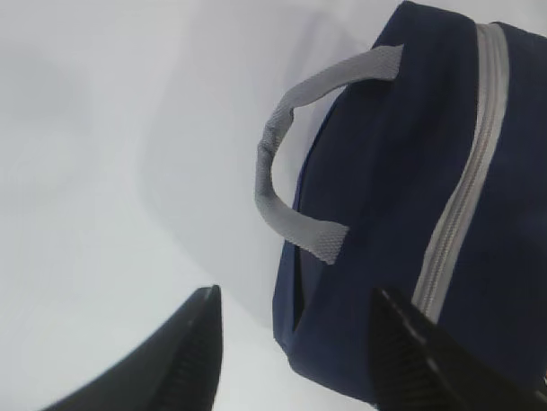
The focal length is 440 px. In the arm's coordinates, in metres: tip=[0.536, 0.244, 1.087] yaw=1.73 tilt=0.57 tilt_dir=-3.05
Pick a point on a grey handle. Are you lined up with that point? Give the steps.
Grey handle: at (320, 237)
Where the gripper would land: (278, 301)
Error right in the picture ≈ 0.018 m
Error up in the picture ≈ 0.034 m
Picture right, in the arm's axes = (cos(yaw), sin(yaw)) = (cos(1.73), sin(1.73)) = (-0.159, 0.987)
Picture up, in the arm's axes = (-sin(yaw), cos(yaw)) = (-0.987, -0.159)
Move = error right · picture right + error up · picture up = 0.018 · (-0.159, 0.987) + 0.034 · (-0.987, -0.159) = (-0.036, 0.012) m
New position = tip + move = (0.536, 0.244) + (-0.036, 0.012) = (0.500, 0.256) m
Distance to move = √((-0.036)² + 0.012²) = 0.038 m
Lined up (within 0.02 m)? 0.038 ≥ 0.02, so no
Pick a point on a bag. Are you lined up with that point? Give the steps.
Bag: at (436, 197)
Where the gripper would land: (278, 301)
Error right in the picture ≈ 0.072 m
Error up in the picture ≈ 0.052 m
Picture right, in the arm's axes = (cos(yaw), sin(yaw)) = (cos(1.73), sin(1.73)) = (-0.159, 0.987)
Picture up, in the arm's axes = (-sin(yaw), cos(yaw)) = (-0.987, -0.159)
Move = error right · picture right + error up · picture up = 0.072 · (-0.159, 0.987) + 0.052 · (-0.987, -0.159) = (-0.063, 0.063) m
New position = tip + move = (0.536, 0.244) + (-0.063, 0.063) = (0.473, 0.307) m
Distance to move = √((-0.063)² + 0.063²) = 0.089 m
Lined up (within 0.02 m)? 0.089 ≥ 0.02, so no
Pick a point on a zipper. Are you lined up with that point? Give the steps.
Zipper: at (450, 231)
Where the gripper would land: (278, 301)
Error right in the picture ≈ 0.079 m
Error up in the picture ≈ 0.036 m
Picture right, in the arm's axes = (cos(yaw), sin(yaw)) = (cos(1.73), sin(1.73)) = (-0.159, 0.987)
Picture up, in the arm's axes = (-sin(yaw), cos(yaw)) = (-0.987, -0.159)
Move = error right · picture right + error up · picture up = 0.079 · (-0.159, 0.987) + 0.036 · (-0.987, -0.159) = (-0.048, 0.072) m
New position = tip + move = (0.536, 0.244) + (-0.048, 0.072) = (0.488, 0.316) m
Distance to move = √((-0.048)² + 0.072²) = 0.087 m
Lined up (within 0.02 m)? 0.087 ≥ 0.02, so no
